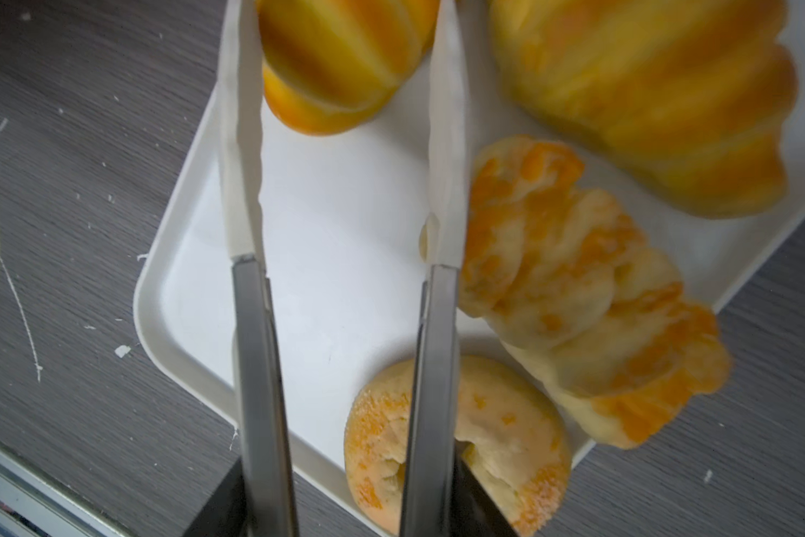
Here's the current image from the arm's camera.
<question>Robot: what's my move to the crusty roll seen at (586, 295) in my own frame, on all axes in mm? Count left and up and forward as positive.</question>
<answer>[-76, 27, 36]</answer>
